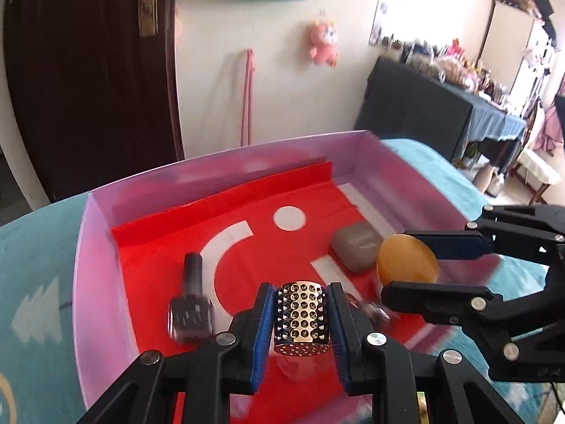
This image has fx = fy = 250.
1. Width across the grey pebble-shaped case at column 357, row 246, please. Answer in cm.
5.1 centimeters
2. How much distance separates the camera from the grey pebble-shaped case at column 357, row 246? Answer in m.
0.226 meters
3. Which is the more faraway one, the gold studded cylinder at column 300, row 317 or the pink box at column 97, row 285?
The pink box
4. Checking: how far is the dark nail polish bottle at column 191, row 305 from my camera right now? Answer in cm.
16.8 centimeters
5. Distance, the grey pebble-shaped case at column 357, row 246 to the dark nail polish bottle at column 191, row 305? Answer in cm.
15.0 centimeters
